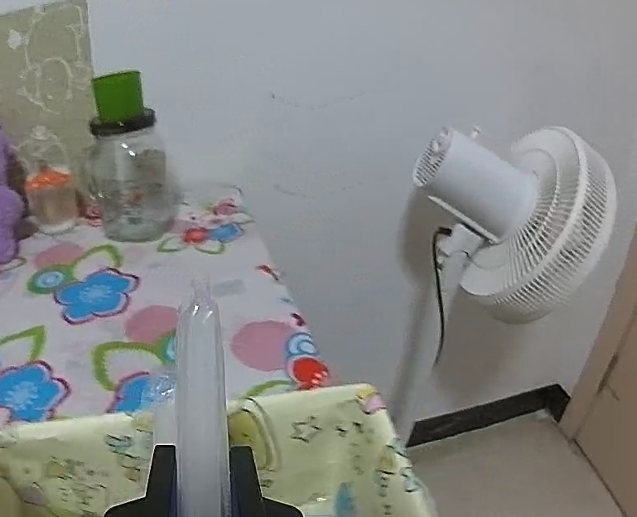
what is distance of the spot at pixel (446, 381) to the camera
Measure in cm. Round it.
108 centimetres
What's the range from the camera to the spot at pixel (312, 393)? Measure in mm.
224 millimetres
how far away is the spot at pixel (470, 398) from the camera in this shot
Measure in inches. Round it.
45 inches
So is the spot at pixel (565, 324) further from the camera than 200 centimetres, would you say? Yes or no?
No
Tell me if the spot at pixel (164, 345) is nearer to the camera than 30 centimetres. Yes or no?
No
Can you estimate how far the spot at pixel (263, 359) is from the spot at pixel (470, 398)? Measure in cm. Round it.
90 centimetres
